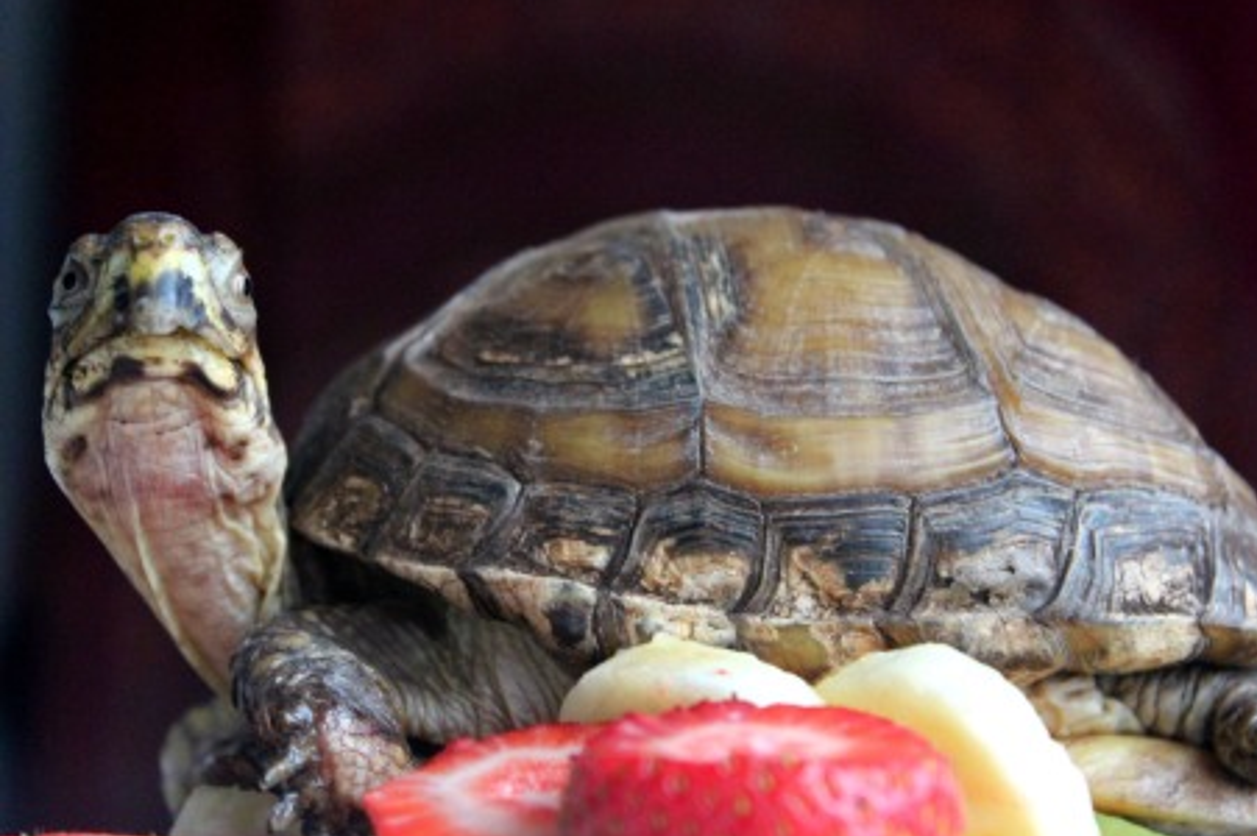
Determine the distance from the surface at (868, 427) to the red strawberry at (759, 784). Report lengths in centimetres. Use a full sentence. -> Measured in 3D, the distance from the surface at (868, 427) to the red strawberry at (759, 784) is 9.5 centimeters.
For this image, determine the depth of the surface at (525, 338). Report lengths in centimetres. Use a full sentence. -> Along the camera's viewing axis, the surface at (525, 338) is 33.0 centimeters out.
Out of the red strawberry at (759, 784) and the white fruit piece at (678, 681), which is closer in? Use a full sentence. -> Measured from the camera, the closer of the red strawberry at (759, 784) and the white fruit piece at (678, 681) is the red strawberry.
